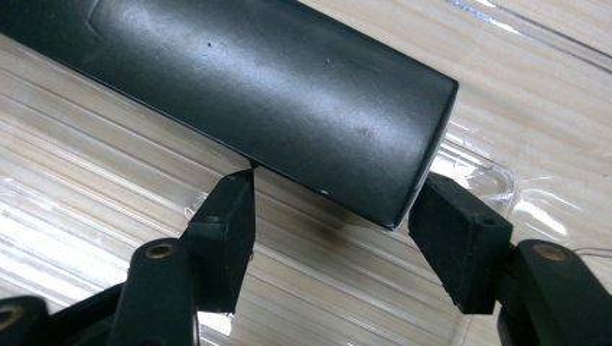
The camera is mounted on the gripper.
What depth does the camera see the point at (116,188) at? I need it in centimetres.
13.8 cm.
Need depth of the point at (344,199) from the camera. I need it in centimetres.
8.9 cm.
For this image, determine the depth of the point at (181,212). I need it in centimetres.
13.8 cm.
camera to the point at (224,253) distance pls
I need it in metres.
0.069 m.
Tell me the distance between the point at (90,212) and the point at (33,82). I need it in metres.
0.066 m.
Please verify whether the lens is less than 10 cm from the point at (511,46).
No.
